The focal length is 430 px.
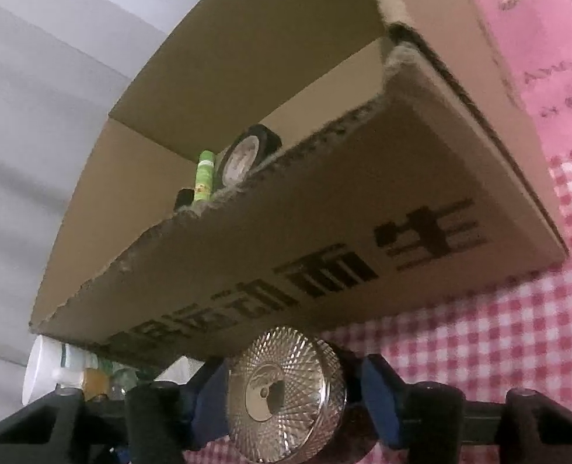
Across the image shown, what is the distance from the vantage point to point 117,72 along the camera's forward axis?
142.8 centimetres

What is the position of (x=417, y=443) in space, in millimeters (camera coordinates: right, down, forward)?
(23, 37, 68)

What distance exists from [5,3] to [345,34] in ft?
4.878

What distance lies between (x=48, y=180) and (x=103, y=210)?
1053 millimetres

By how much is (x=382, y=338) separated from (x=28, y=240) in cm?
125.5

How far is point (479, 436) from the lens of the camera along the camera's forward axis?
80 mm

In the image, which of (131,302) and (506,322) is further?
(131,302)

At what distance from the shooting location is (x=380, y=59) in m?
0.274

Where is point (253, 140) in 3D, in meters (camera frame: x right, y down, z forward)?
(-0.026, -0.072, 0.334)

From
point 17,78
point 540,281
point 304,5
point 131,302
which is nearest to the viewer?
point 540,281

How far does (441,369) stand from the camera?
0.156 meters

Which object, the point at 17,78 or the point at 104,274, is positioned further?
the point at 17,78

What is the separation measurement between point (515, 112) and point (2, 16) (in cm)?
164.7

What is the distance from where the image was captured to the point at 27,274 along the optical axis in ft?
3.651

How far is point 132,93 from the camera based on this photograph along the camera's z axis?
13.99 inches

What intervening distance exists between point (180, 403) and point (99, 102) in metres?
1.480

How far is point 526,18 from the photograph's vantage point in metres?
0.190

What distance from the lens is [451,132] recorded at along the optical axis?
8.4 centimetres

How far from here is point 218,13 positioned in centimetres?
28.4

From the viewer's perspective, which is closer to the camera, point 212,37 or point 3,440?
point 3,440

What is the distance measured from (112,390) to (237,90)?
9.73 inches

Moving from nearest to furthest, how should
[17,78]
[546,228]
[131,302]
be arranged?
[546,228] < [131,302] < [17,78]

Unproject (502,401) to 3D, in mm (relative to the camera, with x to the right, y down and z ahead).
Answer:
(76, 58, 130)
